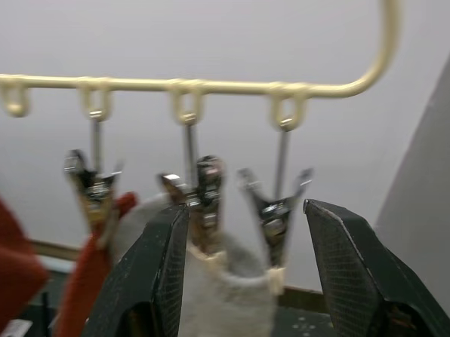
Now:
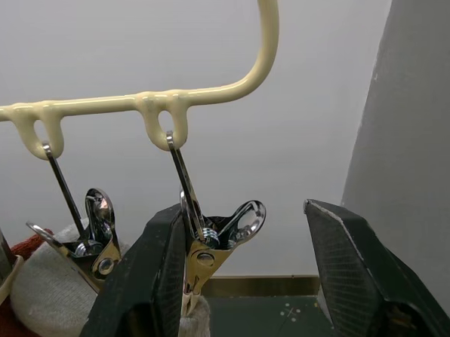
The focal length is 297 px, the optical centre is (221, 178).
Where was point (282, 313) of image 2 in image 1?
[295, 326]
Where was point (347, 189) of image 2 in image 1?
[383, 212]
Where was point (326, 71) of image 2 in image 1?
[380, 91]
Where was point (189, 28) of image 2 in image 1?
[252, 33]
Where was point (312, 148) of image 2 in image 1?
[354, 165]
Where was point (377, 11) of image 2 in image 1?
[444, 37]
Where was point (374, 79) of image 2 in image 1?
[428, 105]
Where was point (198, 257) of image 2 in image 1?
moved
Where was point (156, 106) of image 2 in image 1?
moved
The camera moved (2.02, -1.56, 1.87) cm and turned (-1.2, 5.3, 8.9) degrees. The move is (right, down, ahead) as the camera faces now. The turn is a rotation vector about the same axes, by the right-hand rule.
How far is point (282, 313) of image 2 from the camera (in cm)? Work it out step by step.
Match in image 1: (295, 326)
Lens distortion: small
Corrected for the turn = (295, 326) rotated by (1.2, -5.3, -8.9) degrees = (287, 305)
Shift in y = 305 − 313 = -8 px, too small to triangulate
Estimated depth ≈ 80.9 cm
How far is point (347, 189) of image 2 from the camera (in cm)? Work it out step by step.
Match in image 1: (383, 212)
Lens distortion: small
Corrected for the turn = (383, 212) rotated by (1.2, -5.3, -8.9) degrees = (352, 182)
Shift in y = 182 − 189 = -7 px, too small to triangulate
Estimated depth ≈ 66.7 cm
